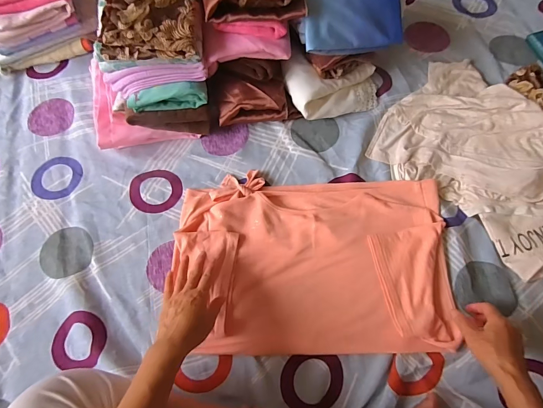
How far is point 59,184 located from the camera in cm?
61.9

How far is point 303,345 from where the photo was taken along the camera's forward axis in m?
0.499

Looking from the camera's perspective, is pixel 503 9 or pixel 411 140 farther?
pixel 503 9

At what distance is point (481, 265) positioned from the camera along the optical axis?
0.540 meters

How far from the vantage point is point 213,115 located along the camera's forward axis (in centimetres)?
63.7

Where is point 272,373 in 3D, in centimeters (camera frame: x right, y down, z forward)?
(0.2, 25.3, 49.1)

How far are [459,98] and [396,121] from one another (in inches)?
4.98

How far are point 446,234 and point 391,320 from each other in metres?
0.177

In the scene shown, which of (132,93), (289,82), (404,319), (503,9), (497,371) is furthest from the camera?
(503,9)

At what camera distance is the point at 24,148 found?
0.648 metres

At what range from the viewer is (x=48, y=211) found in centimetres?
59.8

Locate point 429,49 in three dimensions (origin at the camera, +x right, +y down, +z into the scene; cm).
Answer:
(33.6, -32.9, 70.2)

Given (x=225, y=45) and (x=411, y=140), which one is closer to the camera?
(x=225, y=45)

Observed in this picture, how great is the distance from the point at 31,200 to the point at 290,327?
1.702 ft

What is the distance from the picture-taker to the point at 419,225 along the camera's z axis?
1.821 feet

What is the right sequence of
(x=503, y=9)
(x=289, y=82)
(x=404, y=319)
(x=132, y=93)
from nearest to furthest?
(x=404, y=319), (x=132, y=93), (x=289, y=82), (x=503, y=9)

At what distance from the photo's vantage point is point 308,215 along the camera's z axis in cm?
57.1

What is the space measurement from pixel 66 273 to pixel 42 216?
12.5 cm

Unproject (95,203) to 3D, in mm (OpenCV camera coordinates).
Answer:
(-317, -1, 594)

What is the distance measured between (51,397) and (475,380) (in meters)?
0.539

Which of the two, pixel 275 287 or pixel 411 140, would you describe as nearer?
pixel 275 287

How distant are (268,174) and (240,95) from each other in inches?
5.89

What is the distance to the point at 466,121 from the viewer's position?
620 mm
